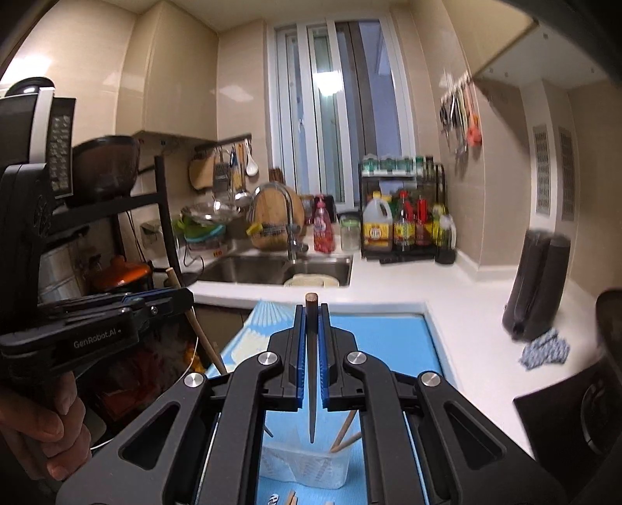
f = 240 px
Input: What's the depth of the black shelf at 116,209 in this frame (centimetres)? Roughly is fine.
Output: 48 centimetres.
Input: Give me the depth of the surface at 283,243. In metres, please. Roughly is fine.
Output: 1.19 metres.
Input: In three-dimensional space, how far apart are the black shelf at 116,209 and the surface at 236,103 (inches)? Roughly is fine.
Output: 38 inches.
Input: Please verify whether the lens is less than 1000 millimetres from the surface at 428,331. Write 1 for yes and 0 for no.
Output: 1
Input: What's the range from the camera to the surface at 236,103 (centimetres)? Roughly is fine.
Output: 111 centimetres.
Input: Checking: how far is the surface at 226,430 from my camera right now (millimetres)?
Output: 47 millimetres.
